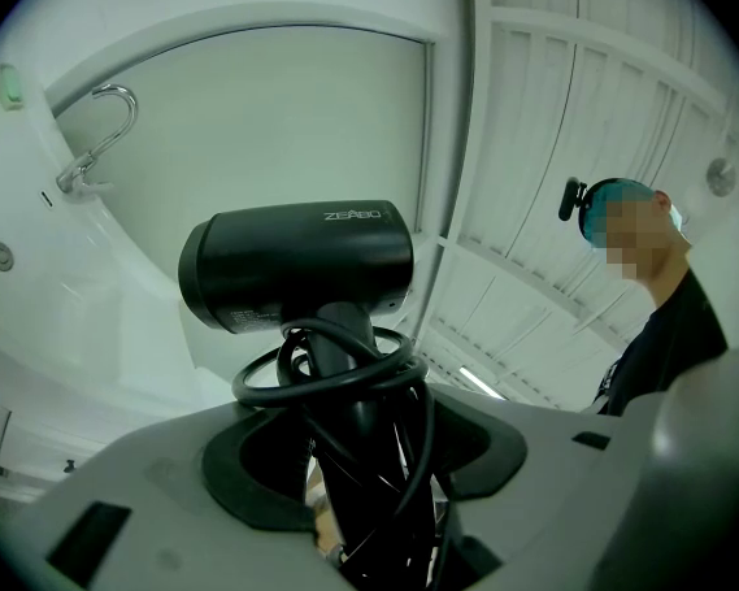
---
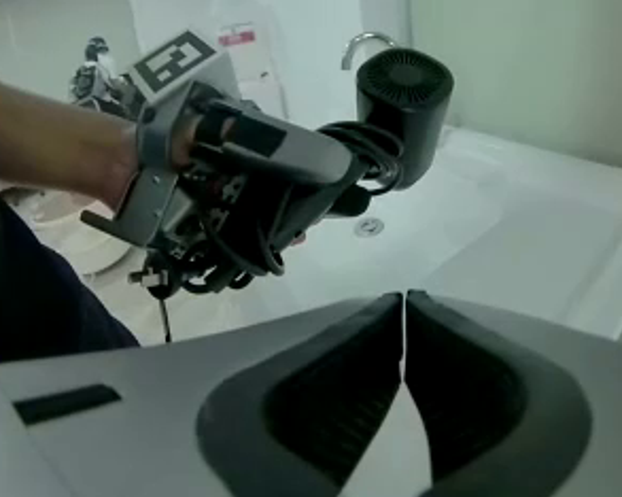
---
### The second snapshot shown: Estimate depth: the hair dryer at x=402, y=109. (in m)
Roughly 0.18 m from the viewpoint.

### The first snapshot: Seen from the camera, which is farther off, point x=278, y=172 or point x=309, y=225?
point x=278, y=172

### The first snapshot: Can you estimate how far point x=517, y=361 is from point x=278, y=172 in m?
About 3.04 m, straight-line.

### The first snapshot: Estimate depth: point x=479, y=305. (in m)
Around 2.12 m.

